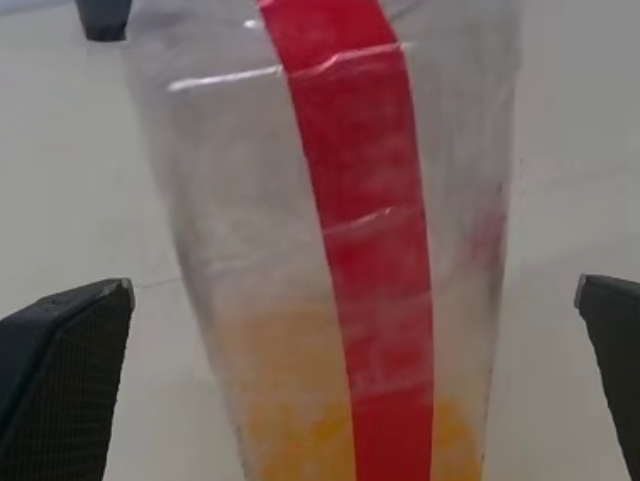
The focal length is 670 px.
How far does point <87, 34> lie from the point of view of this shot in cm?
Roughly 47.8 centimeters
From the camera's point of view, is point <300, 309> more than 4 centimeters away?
Yep
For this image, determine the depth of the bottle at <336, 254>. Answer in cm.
Roughly 8.1 centimeters
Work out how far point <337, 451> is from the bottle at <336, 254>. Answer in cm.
Roughly 4.0 centimeters
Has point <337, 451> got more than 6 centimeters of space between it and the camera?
Yep
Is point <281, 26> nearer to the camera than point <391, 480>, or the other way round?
Point <281, 26>
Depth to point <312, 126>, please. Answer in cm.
Roughly 7.5 centimeters
